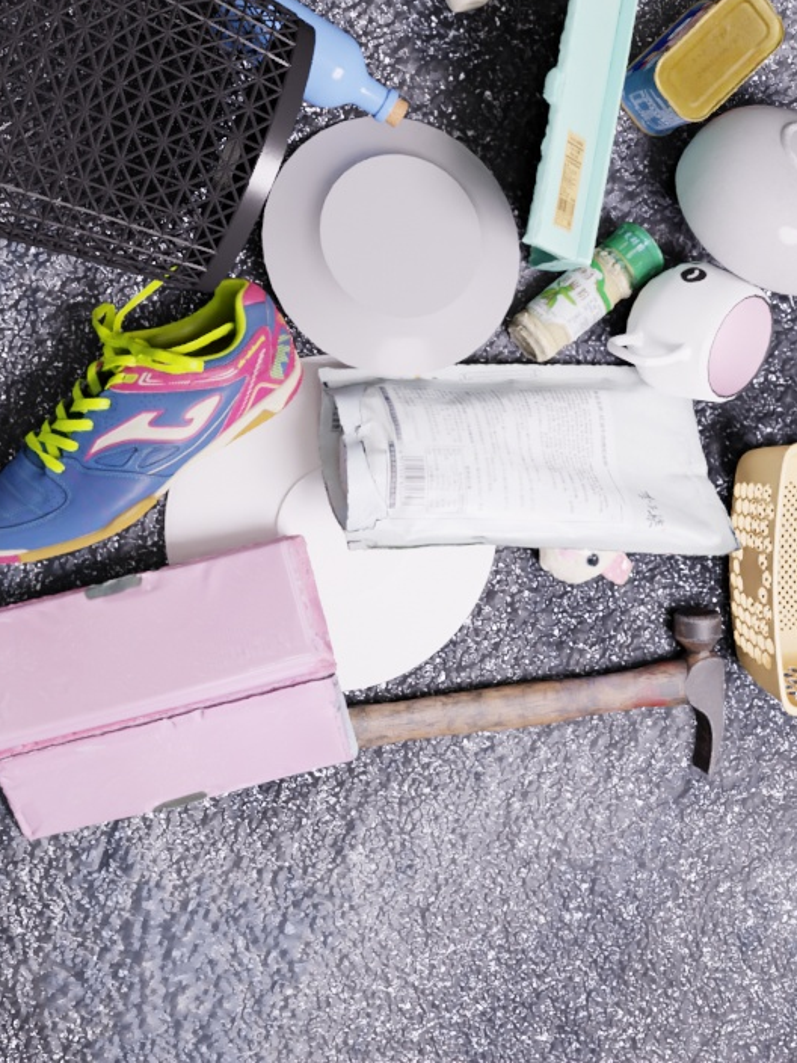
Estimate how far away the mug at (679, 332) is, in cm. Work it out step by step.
Edges: (637, 294), (758, 371)
Actual size ≈ 9.5 cm
Size in pixels = sqrt((758 - 637)^2 + (371 - 294)^2) = 143 px
Focal length ≈ 1390 px
Distance from the camera = focal length * actual size / size in pixels = 1390 * 9.5 / 143 = 92.3 cm
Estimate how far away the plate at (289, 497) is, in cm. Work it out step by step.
Edges: (233, 441), (435, 653)
Actual size ≈ 19.5 cm
Size in pixels = sqrt((435 - 233)^2 + (653 - 441)^2) = 293 px
Distance from the camera = focal length * actual size / size in pixels = 1390 * 19.5 / 293 = 92.5 cm
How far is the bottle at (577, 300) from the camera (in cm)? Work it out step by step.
Edges: (520, 347), (652, 238)
Actual size ≈ 11.5 cm
Size in pixels = sqrt((652 - 520)^2 + (347 - 238)^2) = 171 px
Distance from the camera = focal length * actual size / size in pixels = 1390 * 11.5 / 171 = 93.5 cm
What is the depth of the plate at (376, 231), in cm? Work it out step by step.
Edges: (403, 120), (403, 377)
Actual size ≈ 16.5 cm
Size in pixels = 377 - 120 = 257 px
Distance from the camera = focal length * actual size / size in pixels = 1390 * 16.5 / 257 = 89.2 cm
